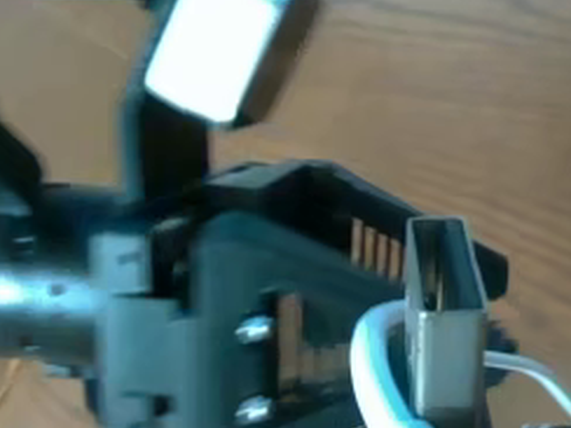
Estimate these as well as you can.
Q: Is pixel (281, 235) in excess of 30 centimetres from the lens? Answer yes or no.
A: No
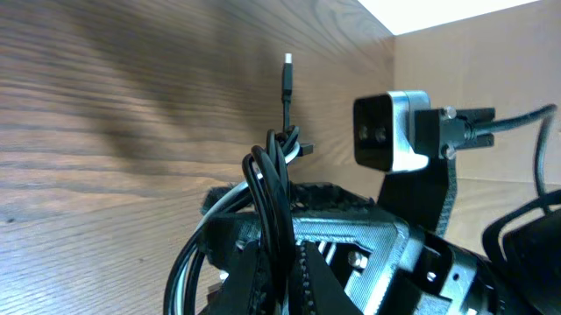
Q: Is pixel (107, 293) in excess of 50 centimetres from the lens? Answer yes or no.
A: No
